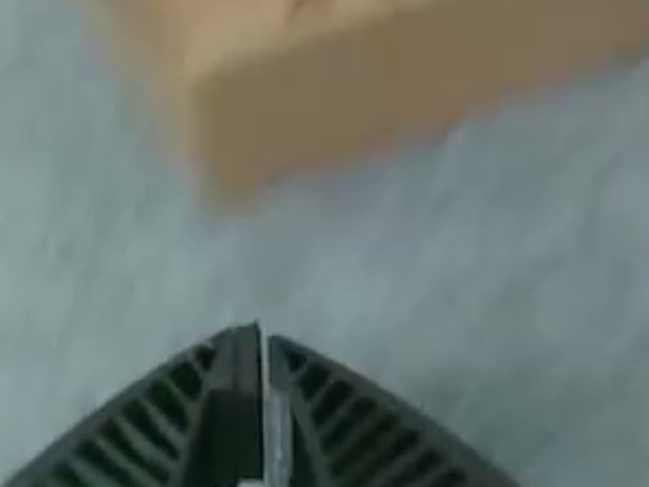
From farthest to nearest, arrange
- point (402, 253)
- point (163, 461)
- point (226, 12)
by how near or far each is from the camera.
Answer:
point (226, 12) > point (402, 253) > point (163, 461)

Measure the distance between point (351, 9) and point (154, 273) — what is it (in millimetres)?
98

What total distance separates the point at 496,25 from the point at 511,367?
110 mm

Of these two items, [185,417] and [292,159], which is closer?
[185,417]

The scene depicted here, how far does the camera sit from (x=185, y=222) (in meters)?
0.313

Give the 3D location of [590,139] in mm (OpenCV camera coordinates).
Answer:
(91, -36, 337)

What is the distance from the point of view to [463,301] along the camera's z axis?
0.292m

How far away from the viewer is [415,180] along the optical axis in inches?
12.80

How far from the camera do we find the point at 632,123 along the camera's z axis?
341 mm

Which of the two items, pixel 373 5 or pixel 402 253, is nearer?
pixel 373 5

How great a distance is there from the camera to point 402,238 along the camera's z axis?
12.15 inches

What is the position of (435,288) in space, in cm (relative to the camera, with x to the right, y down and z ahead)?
(3.3, 1.3, 29.6)

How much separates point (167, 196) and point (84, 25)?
10.2cm

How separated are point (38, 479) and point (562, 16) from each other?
26.9cm

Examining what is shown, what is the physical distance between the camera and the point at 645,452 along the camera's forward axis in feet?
0.854

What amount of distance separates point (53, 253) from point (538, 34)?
0.564ft

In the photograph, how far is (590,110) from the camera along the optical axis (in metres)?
0.347

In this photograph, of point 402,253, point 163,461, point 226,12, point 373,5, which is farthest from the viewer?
point 226,12

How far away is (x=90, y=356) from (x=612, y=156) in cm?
18.1

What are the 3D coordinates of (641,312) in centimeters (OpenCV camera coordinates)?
(9.2, 2.0, 28.9)

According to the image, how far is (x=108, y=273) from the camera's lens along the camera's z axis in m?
0.300

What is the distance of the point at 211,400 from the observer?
11.6 centimetres

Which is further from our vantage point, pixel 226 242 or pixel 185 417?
pixel 226 242
